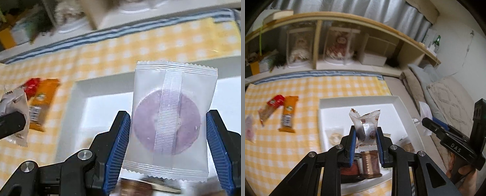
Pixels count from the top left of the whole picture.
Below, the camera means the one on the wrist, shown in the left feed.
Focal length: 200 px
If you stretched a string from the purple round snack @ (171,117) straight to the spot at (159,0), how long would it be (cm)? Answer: About 48.0 centimetres apart.
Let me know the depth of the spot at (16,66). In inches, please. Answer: Depth: 22.5 inches.
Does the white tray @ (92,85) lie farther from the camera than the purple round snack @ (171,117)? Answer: yes
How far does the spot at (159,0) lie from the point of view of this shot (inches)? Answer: Roughly 19.3 inches from the viewpoint.
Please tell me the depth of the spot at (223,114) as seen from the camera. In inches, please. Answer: It's roughly 10.6 inches from the lens.
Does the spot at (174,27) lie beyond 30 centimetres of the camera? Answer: yes
